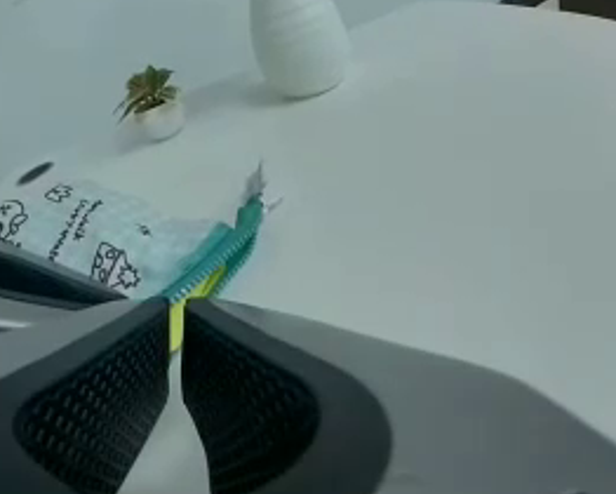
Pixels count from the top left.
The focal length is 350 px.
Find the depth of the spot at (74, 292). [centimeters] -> Approximately 13.7 cm.
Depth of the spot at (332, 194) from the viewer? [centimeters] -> 23.6 cm, roughly.
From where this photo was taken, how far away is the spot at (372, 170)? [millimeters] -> The camera is 243 mm from the spot at (372, 170).
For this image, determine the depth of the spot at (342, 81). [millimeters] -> Maybe 367 mm.
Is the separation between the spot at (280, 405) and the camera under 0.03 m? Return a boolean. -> false
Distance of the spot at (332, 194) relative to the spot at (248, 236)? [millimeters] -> Estimated: 66 mm.
